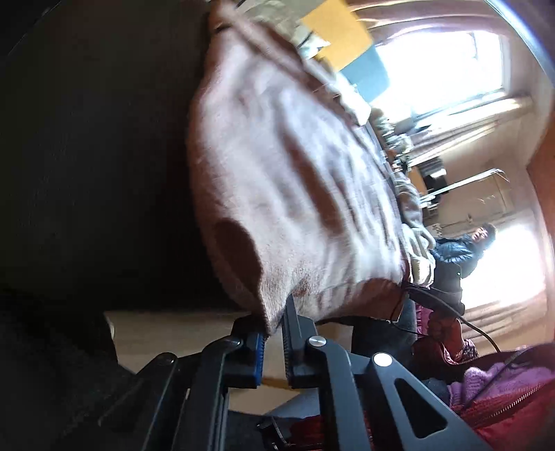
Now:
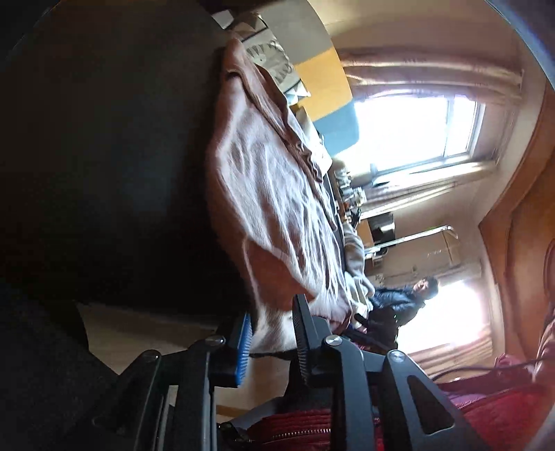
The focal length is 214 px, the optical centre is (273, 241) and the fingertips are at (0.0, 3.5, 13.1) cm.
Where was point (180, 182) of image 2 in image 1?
[172, 150]
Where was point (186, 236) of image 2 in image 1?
[178, 219]
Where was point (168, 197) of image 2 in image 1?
[158, 172]
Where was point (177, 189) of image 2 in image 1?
[168, 160]
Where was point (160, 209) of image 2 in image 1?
[149, 190]
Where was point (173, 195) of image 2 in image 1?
[164, 168]
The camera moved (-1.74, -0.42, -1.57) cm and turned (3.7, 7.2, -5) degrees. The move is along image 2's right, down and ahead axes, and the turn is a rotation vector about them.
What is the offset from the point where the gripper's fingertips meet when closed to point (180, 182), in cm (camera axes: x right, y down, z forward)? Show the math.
Match in image 1: (172, 150)
Lens distortion: too large to triangulate
Depth by eye ≈ 12.7 cm
Right of the camera ≈ -6.1 cm
Down from the camera ≈ -3.9 cm
From the fingertips = (right, down, depth) - fingertips = (-6.1, -3.9, 12.7) - (0.0, 3.5, 13.1) = (-6.1, -7.4, -0.4) cm
Is that point where the fingertips would close? no
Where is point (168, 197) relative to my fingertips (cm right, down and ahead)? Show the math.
Match in image 1: (158, 172)
Lens distortion: too large to triangulate
Depth by eye ≈ 11.8 cm
Right of the camera ≈ -6.5 cm
Down from the camera ≈ -2.7 cm
From the fingertips = (right, down, depth) - fingertips = (-6.5, -2.7, 11.8) - (0.0, 3.5, 13.1) = (-6.5, -6.2, -1.3) cm
Is that point where the fingertips would close? no
